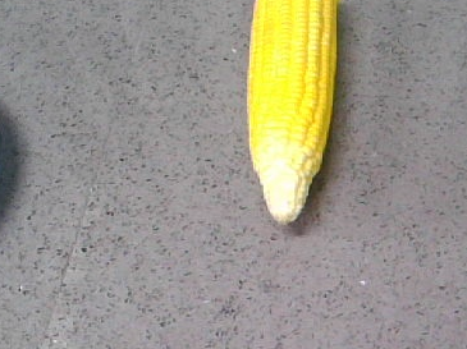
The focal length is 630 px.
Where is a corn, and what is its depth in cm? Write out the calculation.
Pixel: (293, 51)
Opposite edges: (249, 84), (333, 90)
Apparent span = √((333 − 249)² + (90 − 84)²) = 84 px
Physical span ≈ 4.5 cm
Distance = focal length × physical span ÷ apparent span = 630 × 4.5 ÷ 84 = 33.8 cm
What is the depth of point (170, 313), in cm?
30.2
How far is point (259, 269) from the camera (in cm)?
31.5
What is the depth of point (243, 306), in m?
0.30
